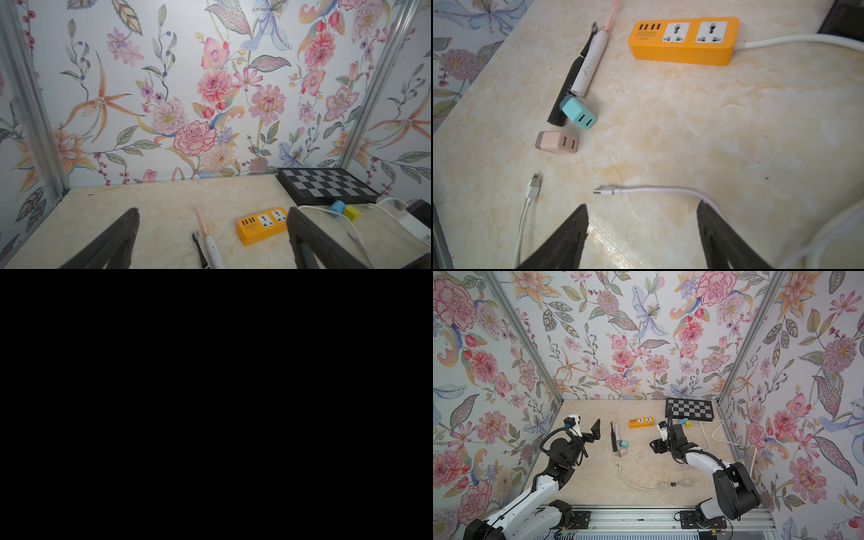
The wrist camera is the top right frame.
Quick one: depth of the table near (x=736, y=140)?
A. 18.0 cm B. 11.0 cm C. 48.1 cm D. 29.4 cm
A. 18.0 cm
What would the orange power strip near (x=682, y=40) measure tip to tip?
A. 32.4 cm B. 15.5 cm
B. 15.5 cm
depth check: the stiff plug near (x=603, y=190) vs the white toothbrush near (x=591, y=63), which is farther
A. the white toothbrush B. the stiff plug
A. the white toothbrush
